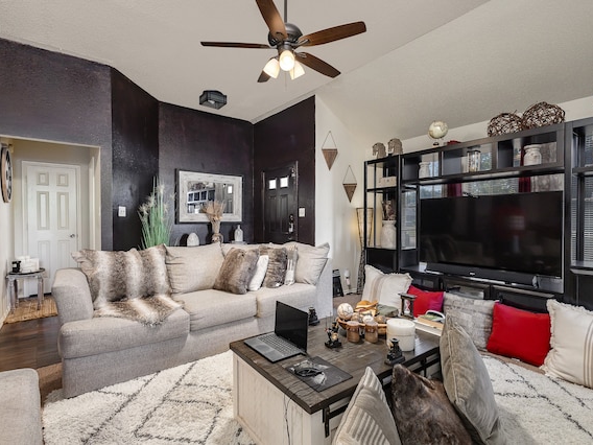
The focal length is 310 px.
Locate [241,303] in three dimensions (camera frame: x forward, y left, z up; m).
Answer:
(2.72, 0.48, -0.71)

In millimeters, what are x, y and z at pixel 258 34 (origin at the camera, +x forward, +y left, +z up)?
(2930, 361, 1779)

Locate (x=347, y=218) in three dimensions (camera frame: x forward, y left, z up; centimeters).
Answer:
(471, -77, 6)

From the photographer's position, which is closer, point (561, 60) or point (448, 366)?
point (448, 366)

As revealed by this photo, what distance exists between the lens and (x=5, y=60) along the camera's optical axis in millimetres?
3077

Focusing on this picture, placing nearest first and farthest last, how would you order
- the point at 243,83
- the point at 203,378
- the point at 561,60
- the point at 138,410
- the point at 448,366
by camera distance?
1. the point at 448,366
2. the point at 138,410
3. the point at 203,378
4. the point at 561,60
5. the point at 243,83

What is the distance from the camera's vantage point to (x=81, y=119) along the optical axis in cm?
348

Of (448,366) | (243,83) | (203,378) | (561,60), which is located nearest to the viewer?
(448,366)

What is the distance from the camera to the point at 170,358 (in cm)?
239

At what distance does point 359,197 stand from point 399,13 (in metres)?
2.62

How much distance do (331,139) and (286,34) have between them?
8.50 feet

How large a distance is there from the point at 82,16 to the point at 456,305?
4263mm

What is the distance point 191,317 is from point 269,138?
352 centimetres

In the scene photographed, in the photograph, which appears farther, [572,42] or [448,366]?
[572,42]

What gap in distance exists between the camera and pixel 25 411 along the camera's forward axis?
1.21 meters

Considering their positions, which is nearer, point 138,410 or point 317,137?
point 138,410

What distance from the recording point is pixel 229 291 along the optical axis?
2928 mm

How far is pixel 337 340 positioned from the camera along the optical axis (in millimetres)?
1729

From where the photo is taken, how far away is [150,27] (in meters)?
2.85

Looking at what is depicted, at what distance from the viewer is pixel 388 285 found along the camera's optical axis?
303 centimetres

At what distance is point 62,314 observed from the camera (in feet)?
6.84

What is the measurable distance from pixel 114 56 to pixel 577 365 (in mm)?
4958

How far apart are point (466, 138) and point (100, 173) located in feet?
14.2
